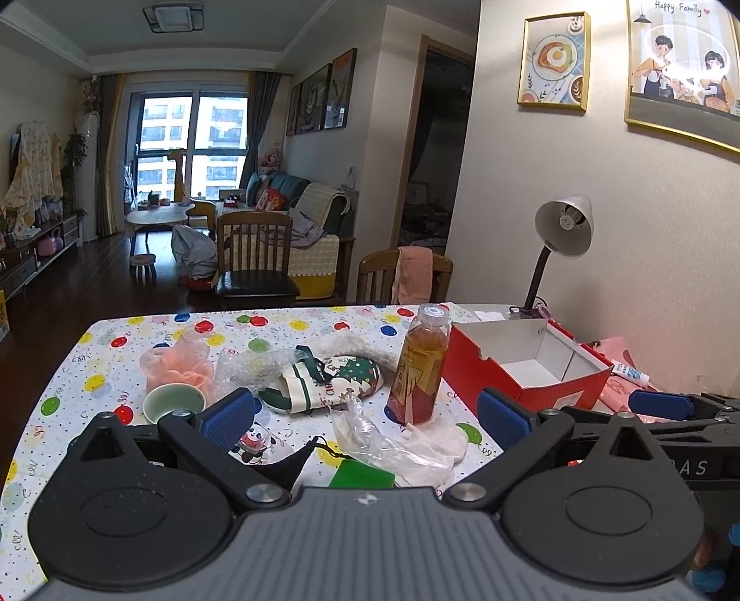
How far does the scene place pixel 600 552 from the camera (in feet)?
0.111

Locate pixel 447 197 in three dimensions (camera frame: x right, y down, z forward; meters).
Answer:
(0.976, -1.318, 3.985)

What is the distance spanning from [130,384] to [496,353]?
68.7cm

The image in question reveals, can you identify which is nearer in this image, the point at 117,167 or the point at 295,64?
the point at 295,64

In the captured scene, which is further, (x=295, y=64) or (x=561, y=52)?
(x=295, y=64)

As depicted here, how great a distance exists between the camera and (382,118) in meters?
2.005

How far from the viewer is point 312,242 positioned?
80.08 inches

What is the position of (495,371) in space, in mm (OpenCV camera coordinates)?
(193, 99, 488)

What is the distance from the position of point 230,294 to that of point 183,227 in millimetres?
1110

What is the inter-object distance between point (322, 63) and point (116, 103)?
274.1 cm

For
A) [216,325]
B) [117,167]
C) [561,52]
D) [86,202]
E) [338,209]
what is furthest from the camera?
[117,167]

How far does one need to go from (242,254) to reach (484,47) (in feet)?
5.397

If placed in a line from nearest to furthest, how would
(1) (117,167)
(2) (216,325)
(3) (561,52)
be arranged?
(2) (216,325), (3) (561,52), (1) (117,167)

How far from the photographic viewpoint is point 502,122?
1.072 m

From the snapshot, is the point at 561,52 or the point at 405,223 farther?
the point at 405,223

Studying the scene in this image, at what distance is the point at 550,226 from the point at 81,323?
2.605 meters

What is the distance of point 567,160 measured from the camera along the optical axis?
85.9 cm

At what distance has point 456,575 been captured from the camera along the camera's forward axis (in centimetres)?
3.7

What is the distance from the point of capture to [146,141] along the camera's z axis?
11.555 ft

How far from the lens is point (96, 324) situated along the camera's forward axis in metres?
0.595

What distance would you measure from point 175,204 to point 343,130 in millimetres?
2278

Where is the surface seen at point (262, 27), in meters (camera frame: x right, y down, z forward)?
(-1.020, -2.721, 2.442)

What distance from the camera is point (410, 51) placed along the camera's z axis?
183.2 cm
